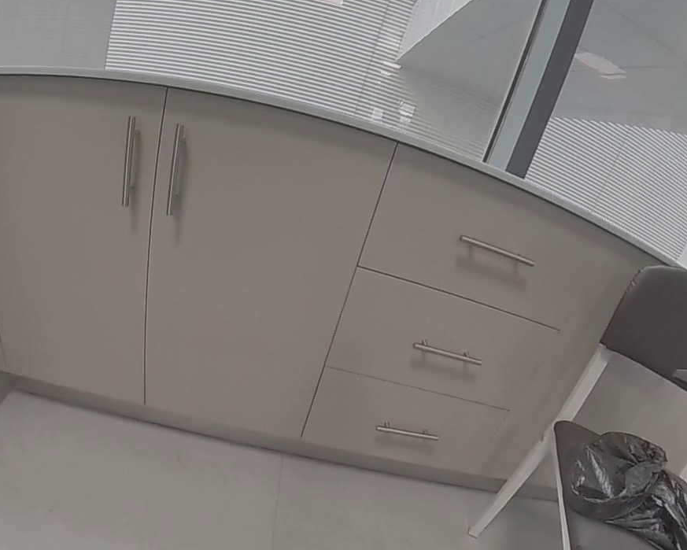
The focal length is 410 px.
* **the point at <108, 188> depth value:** 66.0 centimeters
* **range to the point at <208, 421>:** 92.4 centimeters
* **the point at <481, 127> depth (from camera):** 110.3 centimeters
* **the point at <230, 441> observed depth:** 96.0 centimeters
